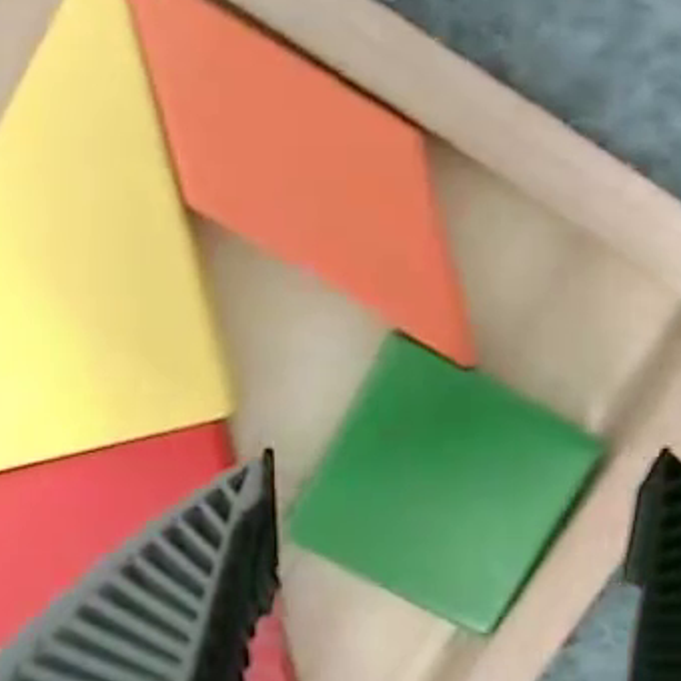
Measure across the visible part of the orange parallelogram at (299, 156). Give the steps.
Actual span ~ 2.5 cm
Edge pixels: (250, 240), (343, 83)
Apparent span = sqrt((343 - 250)**2 + (240 - 83)**2) = 182 px
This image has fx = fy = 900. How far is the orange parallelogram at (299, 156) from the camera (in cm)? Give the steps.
Distance = focal length * actual span / apparent span = 900 * 2.5 / 182 = 12.4 cm
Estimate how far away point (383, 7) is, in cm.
13.4
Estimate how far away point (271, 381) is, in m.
0.135
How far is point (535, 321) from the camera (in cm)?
14.0
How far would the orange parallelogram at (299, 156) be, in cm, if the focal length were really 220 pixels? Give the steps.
Distance = focal length * actual span / apparent span = 220 * 2.5 / 182 = 3.0 cm
